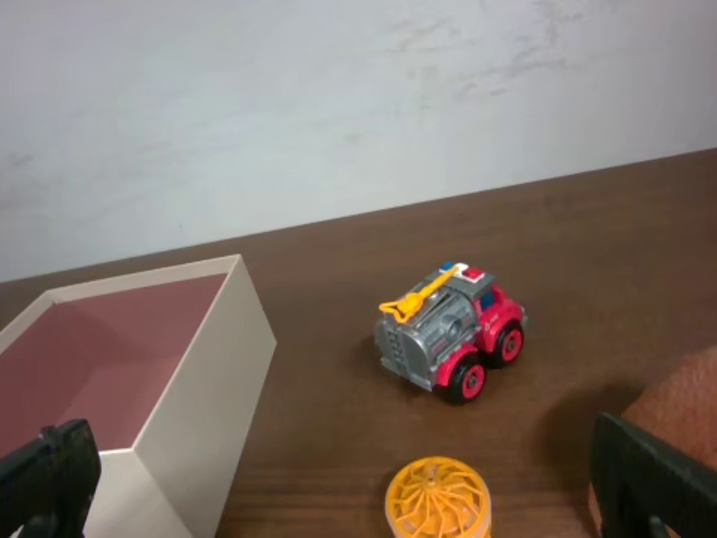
What would it take, sideways and vertically, for the arm to point at the yellow wheel?
[A] right: 54 millimetres, then up: 131 millimetres [B] left: 54 millimetres, then up: 131 millimetres [C] left: 54 millimetres, then down: 131 millimetres [D] right: 54 millimetres, then down: 131 millimetres

D

Distance the end effector must still advance to draw even with the truck?
[A] 182 millimetres [B] 395 millimetres [C] 83 millimetres

A

how far sideways is the truck from the tool tip
[A] left: 71 millimetres [B] right: 71 millimetres

B

Find the depth of the yellow wheel.
[A] 484 millimetres [B] 986 millimetres [C] 238 millimetres

C

